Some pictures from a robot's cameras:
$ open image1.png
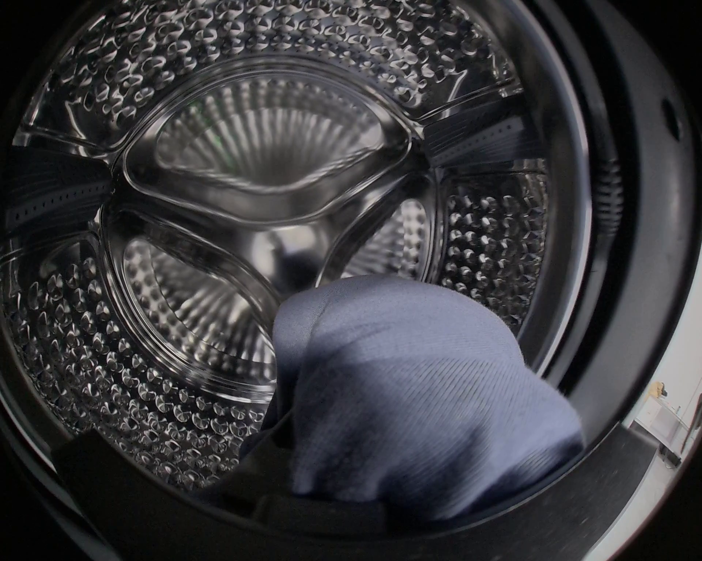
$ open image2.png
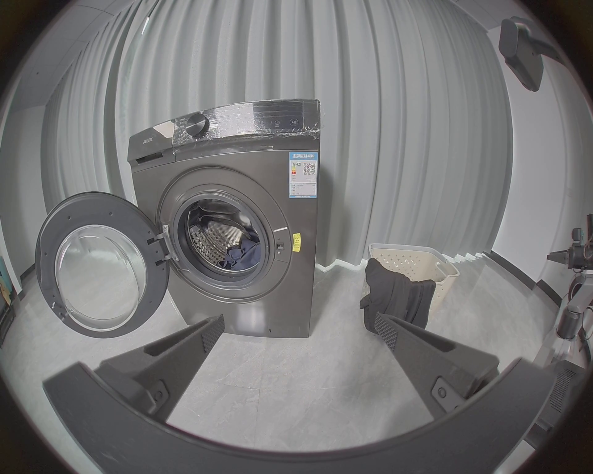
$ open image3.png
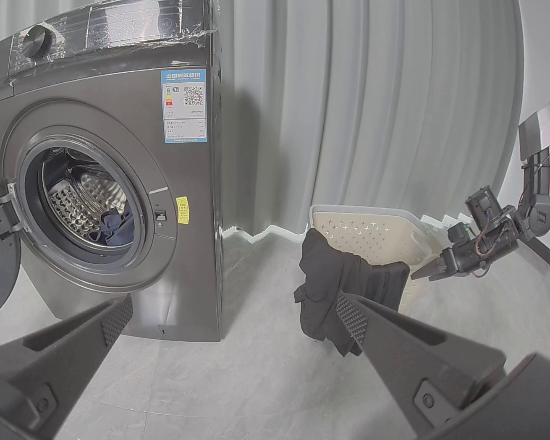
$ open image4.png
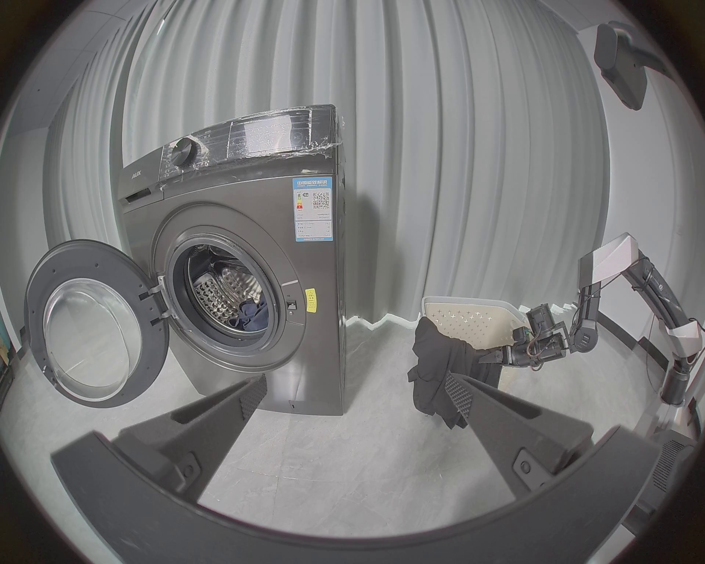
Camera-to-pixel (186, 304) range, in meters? Roughly 0.435 m from the viewpoint.
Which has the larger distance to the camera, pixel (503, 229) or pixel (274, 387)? Pixel (503, 229), I'd say.
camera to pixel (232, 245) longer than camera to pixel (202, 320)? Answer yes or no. No.
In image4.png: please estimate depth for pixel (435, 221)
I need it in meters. I'd say 0.931 m.
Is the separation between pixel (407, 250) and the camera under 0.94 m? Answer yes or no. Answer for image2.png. Yes.
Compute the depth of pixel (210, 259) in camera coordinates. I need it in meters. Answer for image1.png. About 0.196 m.
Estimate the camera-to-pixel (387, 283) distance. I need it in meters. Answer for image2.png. About 0.489 m from the camera.
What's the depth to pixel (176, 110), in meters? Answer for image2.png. 0.705 m or so.
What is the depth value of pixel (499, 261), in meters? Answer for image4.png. About 0.986 m from the camera.
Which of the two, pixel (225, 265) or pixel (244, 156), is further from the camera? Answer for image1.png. Pixel (225, 265) is the farther one.
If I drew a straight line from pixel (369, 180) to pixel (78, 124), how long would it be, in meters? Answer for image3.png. About 1.186 m apart.
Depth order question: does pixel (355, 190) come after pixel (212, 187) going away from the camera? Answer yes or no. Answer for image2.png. Yes.
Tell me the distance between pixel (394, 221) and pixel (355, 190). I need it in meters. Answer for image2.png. The distance is about 0.408 m.
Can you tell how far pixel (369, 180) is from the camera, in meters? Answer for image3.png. It's roughly 1.106 m from the lens.
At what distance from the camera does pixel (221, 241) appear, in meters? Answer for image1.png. Close to 0.195 m.
